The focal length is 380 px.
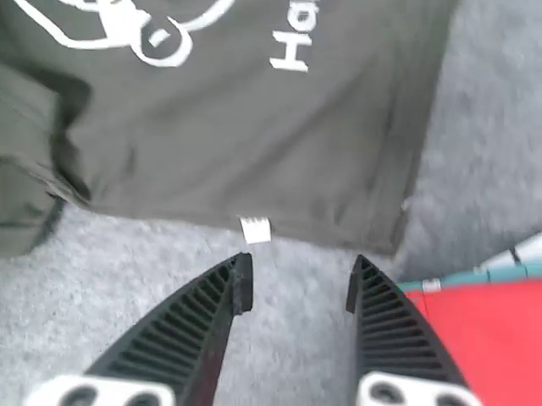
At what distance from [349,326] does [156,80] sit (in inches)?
7.38

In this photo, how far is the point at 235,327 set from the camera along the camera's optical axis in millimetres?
242

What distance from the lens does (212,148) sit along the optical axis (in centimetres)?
21.7

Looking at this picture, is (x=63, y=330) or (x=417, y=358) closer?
(x=417, y=358)

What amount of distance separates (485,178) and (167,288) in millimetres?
203

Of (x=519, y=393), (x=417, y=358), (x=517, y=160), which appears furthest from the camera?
(x=517, y=160)

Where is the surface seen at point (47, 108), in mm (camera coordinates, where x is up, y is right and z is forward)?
(52, -126, 209)

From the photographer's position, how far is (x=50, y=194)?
21.8 centimetres

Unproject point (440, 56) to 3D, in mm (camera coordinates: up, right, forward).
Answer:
(81, 89, 212)

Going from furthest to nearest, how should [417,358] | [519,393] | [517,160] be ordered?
[517,160]
[519,393]
[417,358]

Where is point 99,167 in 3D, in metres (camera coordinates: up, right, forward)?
(0.021, -0.102, 0.217)

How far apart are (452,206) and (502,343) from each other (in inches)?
3.10

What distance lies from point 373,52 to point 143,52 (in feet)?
0.408

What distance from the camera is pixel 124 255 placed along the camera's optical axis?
0.750 feet

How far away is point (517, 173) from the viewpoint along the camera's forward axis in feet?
0.750

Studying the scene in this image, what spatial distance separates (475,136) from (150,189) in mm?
190

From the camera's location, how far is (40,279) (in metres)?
0.230

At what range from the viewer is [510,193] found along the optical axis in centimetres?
23.1

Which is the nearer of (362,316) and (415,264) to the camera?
(362,316)

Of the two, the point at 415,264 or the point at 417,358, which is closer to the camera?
the point at 417,358

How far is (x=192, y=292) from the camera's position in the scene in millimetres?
108

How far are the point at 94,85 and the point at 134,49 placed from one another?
1.16 inches

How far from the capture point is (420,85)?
0.704 feet
